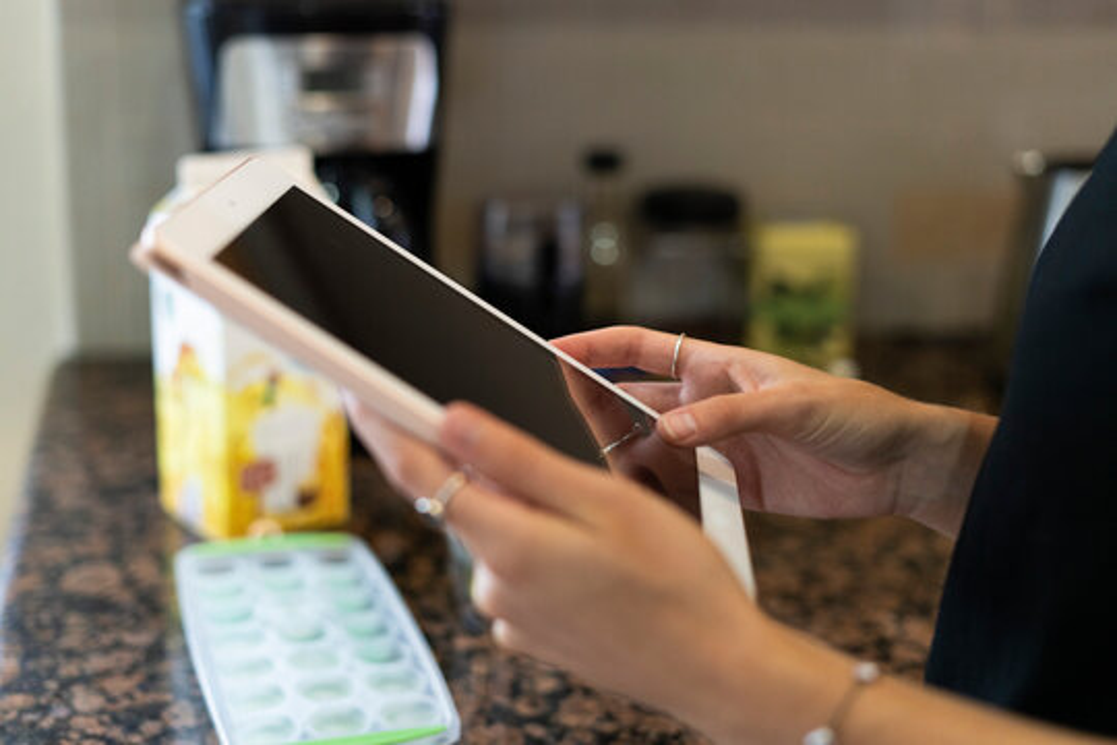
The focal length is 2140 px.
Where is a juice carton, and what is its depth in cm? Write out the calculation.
Position in the image: (240, 404)
Opposite edges: (187, 156), (274, 528)
Span in the image = √((274 - 187)² + (528 - 156)²) = 382 px
Real span ≈ 19.2 cm
Distance = focal length × real span / span in the image = 2140 × 19.2 / 382 = 107.6 cm
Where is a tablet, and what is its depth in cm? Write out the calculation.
Position in the image: (418, 334)
Opposite edges: (176, 216), (741, 514)
Span in the image = √((741 - 176)² + (514 - 216)²) = 639 px
Real span ≈ 21.6 cm
Distance = focal length × real span / span in the image = 2140 × 21.6 / 639 = 72.3 cm
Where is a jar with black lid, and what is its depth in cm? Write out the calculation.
Position in the image: (689, 263)
Opposite edges: (689, 185), (689, 334)
Span in the image = 334 - 185 = 149 px
Real span ≈ 10.4 cm
Distance = focal length × real span / span in the image = 2140 × 10.4 / 149 = 149.4 cm
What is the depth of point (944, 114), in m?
1.491
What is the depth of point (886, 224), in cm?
151.8
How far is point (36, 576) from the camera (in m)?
1.045
